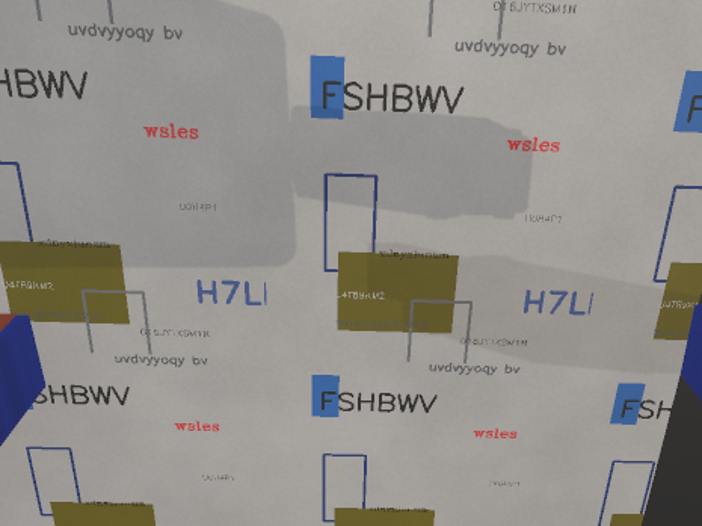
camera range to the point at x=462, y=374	7.2 inches
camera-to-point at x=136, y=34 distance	5.7 inches
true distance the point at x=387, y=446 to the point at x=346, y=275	2.2 inches
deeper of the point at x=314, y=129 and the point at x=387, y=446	the point at x=387, y=446
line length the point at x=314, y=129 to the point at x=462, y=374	3.1 inches
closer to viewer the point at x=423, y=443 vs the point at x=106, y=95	the point at x=106, y=95
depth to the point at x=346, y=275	6.7 inches
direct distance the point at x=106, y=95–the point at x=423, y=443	5.0 inches
